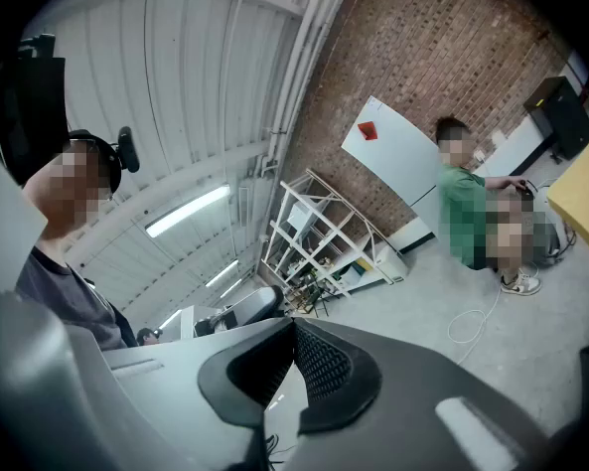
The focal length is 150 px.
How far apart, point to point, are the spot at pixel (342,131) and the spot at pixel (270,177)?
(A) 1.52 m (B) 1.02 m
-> (A) 1.52 m
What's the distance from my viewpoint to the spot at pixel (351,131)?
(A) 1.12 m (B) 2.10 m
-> (A) 1.12 m
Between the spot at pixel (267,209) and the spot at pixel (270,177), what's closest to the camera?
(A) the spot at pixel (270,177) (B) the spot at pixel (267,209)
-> (A) the spot at pixel (270,177)
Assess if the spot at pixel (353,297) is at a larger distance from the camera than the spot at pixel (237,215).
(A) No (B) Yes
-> (A) No
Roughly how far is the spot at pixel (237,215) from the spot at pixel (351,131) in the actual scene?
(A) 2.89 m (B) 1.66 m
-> (A) 2.89 m
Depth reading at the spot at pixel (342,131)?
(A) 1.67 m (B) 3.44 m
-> (A) 1.67 m
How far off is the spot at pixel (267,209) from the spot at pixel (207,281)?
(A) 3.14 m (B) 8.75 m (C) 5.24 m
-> (A) 3.14 m
